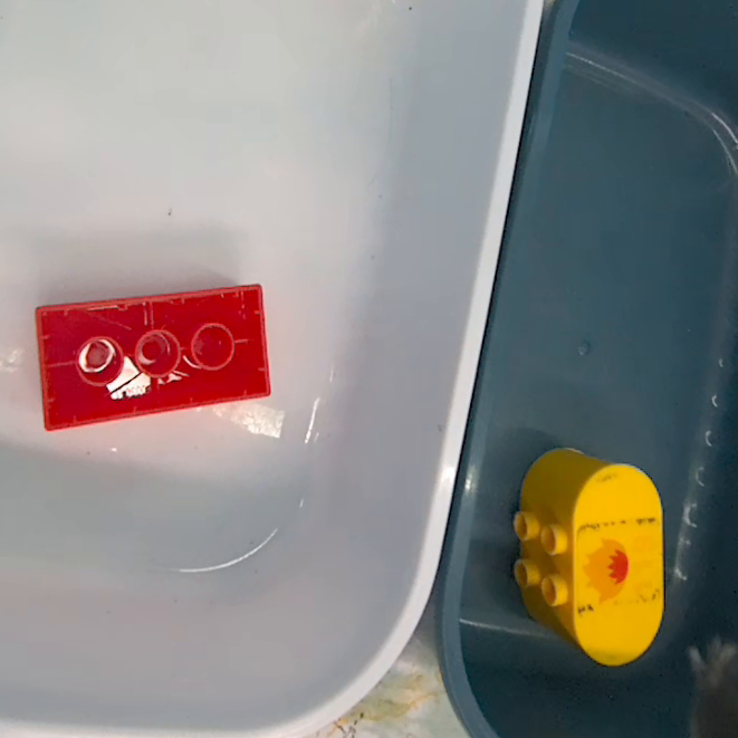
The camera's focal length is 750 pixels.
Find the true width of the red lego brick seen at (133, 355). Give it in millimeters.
~31 millimeters.
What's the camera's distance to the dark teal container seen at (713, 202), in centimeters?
~31.9 centimeters.
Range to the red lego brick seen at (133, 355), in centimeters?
~21.3 centimeters.
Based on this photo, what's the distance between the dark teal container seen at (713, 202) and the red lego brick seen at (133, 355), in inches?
~9.8 inches.
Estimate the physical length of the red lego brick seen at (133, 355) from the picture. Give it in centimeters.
~6.4 centimeters.
